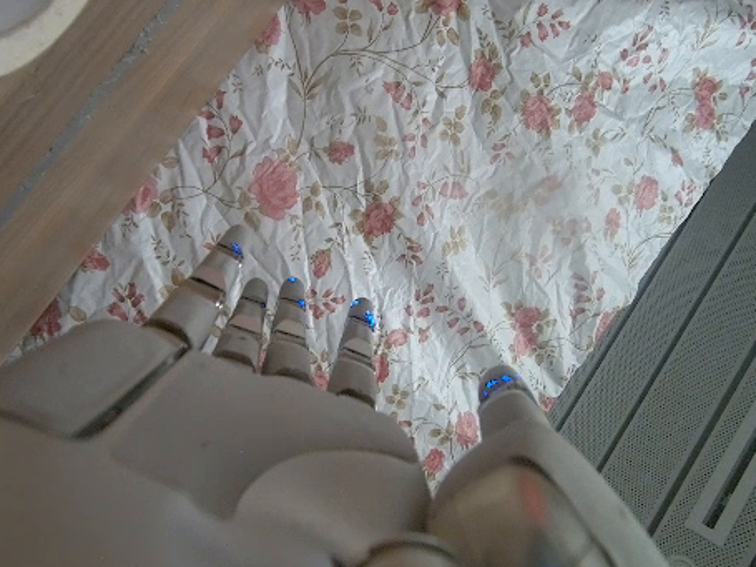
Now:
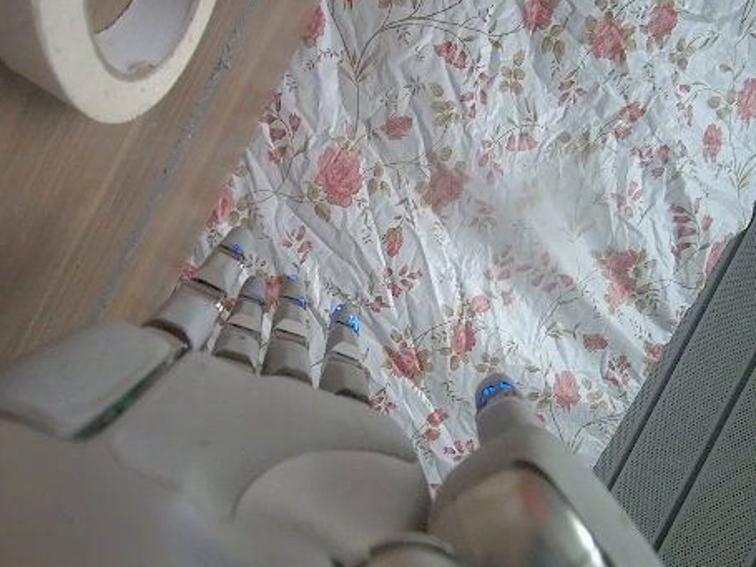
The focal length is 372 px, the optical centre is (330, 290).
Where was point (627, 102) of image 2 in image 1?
[547, 173]
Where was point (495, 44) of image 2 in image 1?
[441, 94]
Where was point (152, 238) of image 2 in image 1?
[33, 218]
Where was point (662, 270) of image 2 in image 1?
[560, 329]
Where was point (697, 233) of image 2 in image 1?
[591, 301]
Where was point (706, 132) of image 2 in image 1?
[609, 214]
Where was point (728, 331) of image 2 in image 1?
[613, 389]
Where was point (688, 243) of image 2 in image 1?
[584, 309]
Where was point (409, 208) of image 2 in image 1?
[341, 233]
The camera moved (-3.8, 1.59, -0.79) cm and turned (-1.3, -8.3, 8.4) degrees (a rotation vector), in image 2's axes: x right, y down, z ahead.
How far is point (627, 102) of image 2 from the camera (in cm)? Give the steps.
In image 1: (547, 173)
Lens distortion: small, but non-square pixels can throw off triangulation
Depth ≈ 60.8 cm
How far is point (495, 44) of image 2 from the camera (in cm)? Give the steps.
In image 1: (441, 94)
Lens distortion: small, but non-square pixels can throw off triangulation
Depth ≈ 58.1 cm
